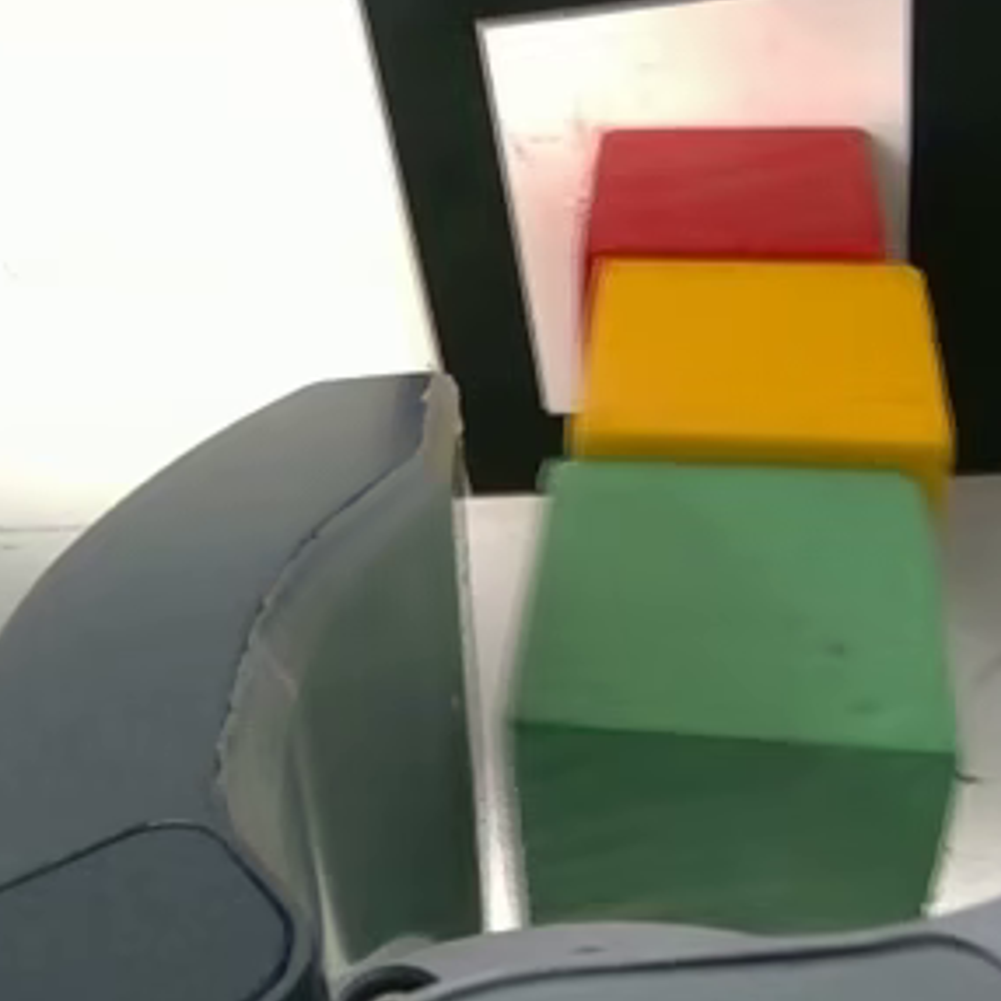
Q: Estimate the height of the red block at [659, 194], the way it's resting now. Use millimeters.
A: 35mm
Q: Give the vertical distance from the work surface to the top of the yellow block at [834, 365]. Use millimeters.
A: 79mm
